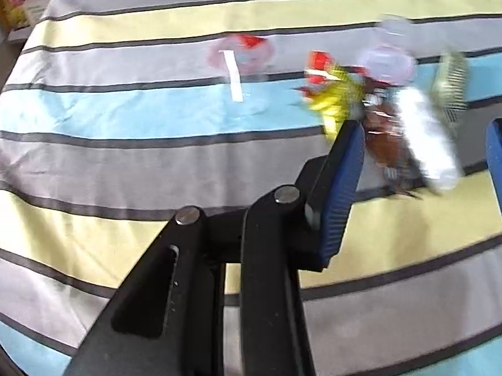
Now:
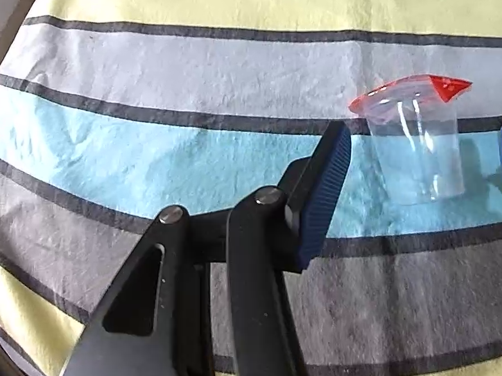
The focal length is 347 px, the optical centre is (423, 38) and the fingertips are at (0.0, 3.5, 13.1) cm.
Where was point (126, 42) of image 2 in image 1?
[96, 53]
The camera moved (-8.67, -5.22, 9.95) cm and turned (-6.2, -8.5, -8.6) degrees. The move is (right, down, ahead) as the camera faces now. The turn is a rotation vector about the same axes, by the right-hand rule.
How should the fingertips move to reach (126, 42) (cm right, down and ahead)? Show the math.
Match in image 1: (96, 53)
Lens distortion: too large to triangulate
Depth by eye ≈ 13.7 cm
Right of the camera ≈ -16.2 cm
Down from the camera ≈ 0.3 cm
Offset = (right, down, depth) − fingertips = (-16.2, 0.3, 13.7) − (0.0, 3.5, 13.1) = (-16.2, -3.2, 0.6) cm
Between the fingers? no
